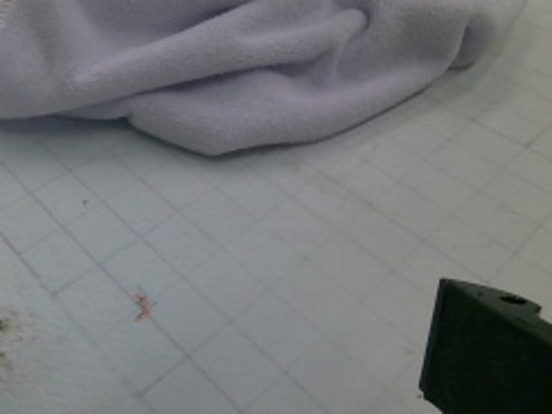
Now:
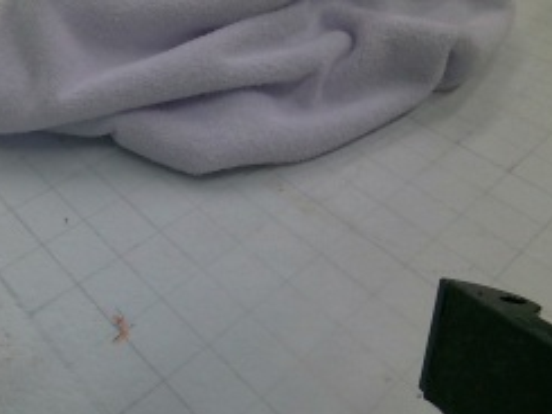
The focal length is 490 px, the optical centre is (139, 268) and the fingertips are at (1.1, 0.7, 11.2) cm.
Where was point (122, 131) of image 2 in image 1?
[138, 113]
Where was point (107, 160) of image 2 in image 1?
[123, 143]
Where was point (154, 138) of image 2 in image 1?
[170, 119]
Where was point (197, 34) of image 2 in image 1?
[212, 14]
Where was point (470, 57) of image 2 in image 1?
[485, 33]
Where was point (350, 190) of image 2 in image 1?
[367, 168]
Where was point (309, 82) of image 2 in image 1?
[324, 61]
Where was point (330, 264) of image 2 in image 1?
[348, 241]
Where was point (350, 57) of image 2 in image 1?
[365, 35]
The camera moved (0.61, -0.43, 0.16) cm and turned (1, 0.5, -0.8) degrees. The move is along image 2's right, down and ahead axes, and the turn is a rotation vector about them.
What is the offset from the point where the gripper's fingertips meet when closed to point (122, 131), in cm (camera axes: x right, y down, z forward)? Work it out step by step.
Match in image 1: (138, 113)
Lens distortion: small
Without the rotation = (138, 113) rotated by (-1, -0.5, 0.8) degrees = (136, 122)
Disparity in x = 136 − 122 = 14 px
Pixels from centre = 136 − 139 = -3 px
Depth = (focal length × move right − pixels from centre × move ahead) ÷ disparity = (490 × 0.61 − (-3) × 0.16) ÷ 14 = (298.9 − (-0.48)) ÷ 14 = 299.38 ÷ 14 = 21.4 cm
Right of the camera = (x − centre x) × depth ÷ focal length = (122 − 139) × 21.4 ÷ 490 = -0.7 cm
Down from the camera = (y − centre y) × depth ÷ focal length = (131 − 268) × 21.4 ÷ 490 = -6.0 cm
From the fingertips = (right, down, depth) − fingertips = (-0.7, -6.0, 21.4) − (1.1, 0.7, 11.2) = (-1.8, -6.7, 10.2) cm
Between the fingers? no
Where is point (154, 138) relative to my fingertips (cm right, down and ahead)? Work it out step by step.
Match in image 1: (170, 119)
Lens distortion: small
Without the rotation = (170, 119) rotated by (-1, -0.5, 0.8) degrees = (168, 129)
Disparity in x = 168 − 154 = 14 px
Pixels from centre = 168 − 139 = 29 px
Depth = (focal length × move right − pixels from centre × move ahead) ÷ disparity = (490 × 0.61 − 29 × 0.16) ÷ 14 = (298.9 − 4.64) ÷ 14 = 294.26 ÷ 14 = 21.0 cm
Right of the camera = (x − centre x) × depth ÷ focal length = (154 − 139) × 21.0 ÷ 490 = 0.6 cm
Down from the camera = (y − centre y) × depth ÷ focal length = (138 − 268) × 21.0 ÷ 490 = -5.6 cm
From the fingertips = (right, down, depth) − fingertips = (0.6, -5.6, 21.0) − (1.1, 0.7, 11.2) = (-0.5, -6.3, 9.8) cm
Between the fingers? no
